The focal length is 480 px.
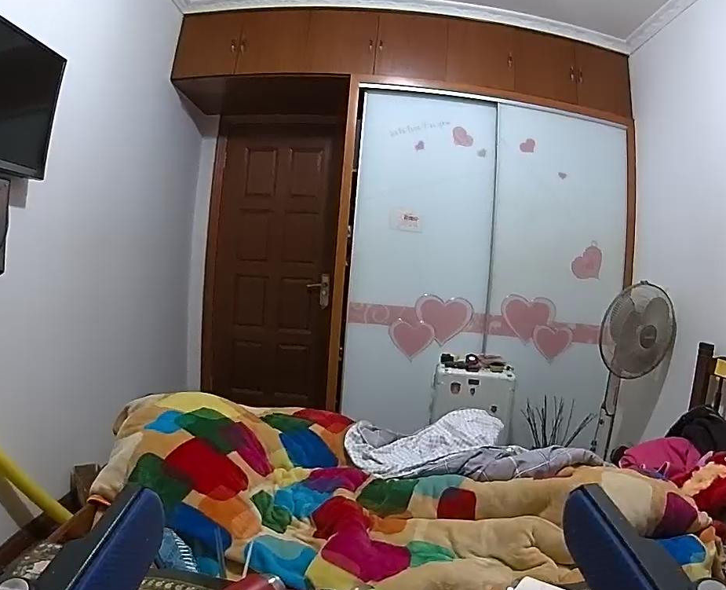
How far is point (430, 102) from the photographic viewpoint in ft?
7.736

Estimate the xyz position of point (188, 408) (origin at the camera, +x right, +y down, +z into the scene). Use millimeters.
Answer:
(-431, 271, 1112)

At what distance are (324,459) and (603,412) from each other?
1.497 m

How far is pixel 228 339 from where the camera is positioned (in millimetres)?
2994

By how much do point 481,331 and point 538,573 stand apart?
5.634 ft

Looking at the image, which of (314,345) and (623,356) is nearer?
(623,356)

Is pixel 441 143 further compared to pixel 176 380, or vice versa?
pixel 176 380

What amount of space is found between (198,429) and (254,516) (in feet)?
0.867

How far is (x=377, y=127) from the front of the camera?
7.781ft

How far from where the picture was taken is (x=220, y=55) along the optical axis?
7.699ft

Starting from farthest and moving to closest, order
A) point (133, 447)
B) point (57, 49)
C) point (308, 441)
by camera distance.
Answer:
point (57, 49)
point (308, 441)
point (133, 447)

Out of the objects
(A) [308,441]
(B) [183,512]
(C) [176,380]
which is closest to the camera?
(B) [183,512]

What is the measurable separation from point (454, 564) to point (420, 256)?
5.845 feet

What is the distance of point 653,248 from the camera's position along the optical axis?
210.1cm

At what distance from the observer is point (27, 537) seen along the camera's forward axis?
1.218 metres

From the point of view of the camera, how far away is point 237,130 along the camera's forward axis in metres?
2.996

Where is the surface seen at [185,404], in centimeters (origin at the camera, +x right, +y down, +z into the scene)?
(-44.9, 26.7, 113.7)

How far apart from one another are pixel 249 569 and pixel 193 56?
2.557 metres

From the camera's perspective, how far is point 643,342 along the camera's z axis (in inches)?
70.49

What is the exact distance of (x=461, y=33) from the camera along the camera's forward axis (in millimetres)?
2306

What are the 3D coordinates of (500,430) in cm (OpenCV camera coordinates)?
(40.5, 39.0, 133.7)

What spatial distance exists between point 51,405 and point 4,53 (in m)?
1.240

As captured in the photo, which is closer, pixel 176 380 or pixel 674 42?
pixel 674 42
